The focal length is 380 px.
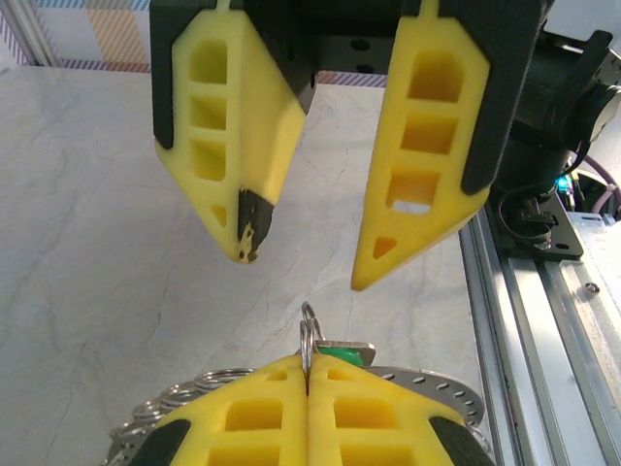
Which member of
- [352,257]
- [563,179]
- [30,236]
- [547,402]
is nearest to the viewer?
[547,402]

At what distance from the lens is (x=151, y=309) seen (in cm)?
29.6

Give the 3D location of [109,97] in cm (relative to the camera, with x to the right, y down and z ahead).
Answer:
(-29.5, -20.6, 56.8)

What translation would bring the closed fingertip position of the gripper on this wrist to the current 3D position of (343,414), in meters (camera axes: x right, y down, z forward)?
(0.006, -0.002, -0.022)

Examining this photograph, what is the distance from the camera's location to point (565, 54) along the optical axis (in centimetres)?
28.0

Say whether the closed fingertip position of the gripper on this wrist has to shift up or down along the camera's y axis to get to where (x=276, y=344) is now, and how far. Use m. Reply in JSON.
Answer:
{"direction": "down", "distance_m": 0.044}

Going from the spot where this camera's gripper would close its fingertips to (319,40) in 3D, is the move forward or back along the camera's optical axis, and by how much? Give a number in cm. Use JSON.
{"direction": "forward", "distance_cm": 3.2}

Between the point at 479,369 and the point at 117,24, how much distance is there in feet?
2.511

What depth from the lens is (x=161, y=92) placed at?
0.096 meters

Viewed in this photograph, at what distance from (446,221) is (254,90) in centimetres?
5.6

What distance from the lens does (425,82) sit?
0.082 meters

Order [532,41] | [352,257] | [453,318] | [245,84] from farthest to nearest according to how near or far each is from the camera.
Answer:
[352,257], [453,318], [245,84], [532,41]

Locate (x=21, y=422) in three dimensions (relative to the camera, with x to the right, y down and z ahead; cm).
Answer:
(-17.7, 11.8, 23.6)

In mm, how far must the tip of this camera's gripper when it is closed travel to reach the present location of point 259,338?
192

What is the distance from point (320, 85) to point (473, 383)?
48.4cm

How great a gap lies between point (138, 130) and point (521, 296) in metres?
0.475

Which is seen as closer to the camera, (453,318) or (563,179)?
(453,318)

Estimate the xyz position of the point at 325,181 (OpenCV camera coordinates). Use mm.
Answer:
(22, -58, 414)

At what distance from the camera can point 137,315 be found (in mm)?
292

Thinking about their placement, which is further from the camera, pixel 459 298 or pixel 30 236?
pixel 30 236

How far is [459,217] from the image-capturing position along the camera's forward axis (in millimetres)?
82

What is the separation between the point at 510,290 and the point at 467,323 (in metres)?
0.054

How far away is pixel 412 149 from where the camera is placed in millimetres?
87

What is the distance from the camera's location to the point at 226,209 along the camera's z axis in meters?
0.098

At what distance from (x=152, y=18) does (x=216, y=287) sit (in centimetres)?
24.2

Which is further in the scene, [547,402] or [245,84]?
[547,402]

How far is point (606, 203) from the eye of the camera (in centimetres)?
38.2
